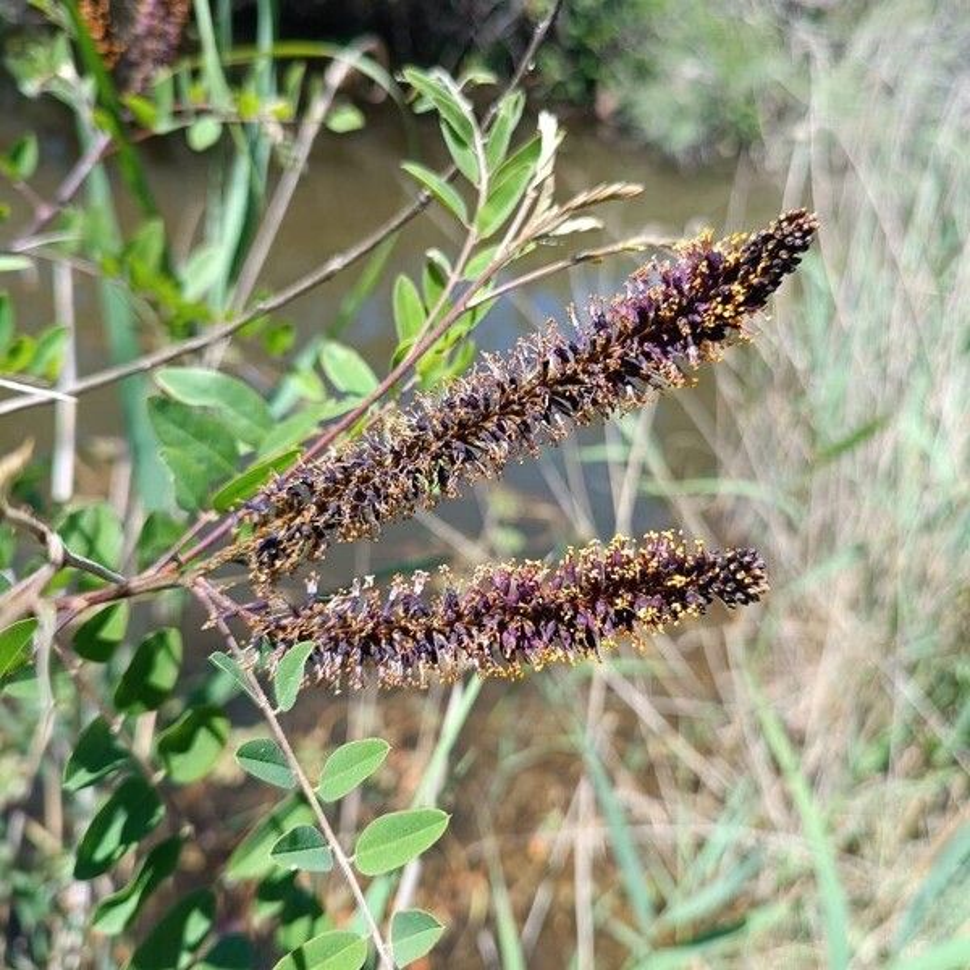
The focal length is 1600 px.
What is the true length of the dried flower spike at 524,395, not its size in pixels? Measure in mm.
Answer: 139 mm end to end.
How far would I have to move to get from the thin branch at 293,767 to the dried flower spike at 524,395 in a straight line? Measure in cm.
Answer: My estimate is 9.3 cm.
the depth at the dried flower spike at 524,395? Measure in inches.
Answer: Depth: 13.1 in.
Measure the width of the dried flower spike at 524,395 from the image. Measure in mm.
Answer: About 19 mm, judging by the image.
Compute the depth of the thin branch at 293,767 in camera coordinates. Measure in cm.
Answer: Roughly 34.1 cm.
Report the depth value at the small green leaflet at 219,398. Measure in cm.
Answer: The camera is 40.5 cm from the small green leaflet at 219,398.
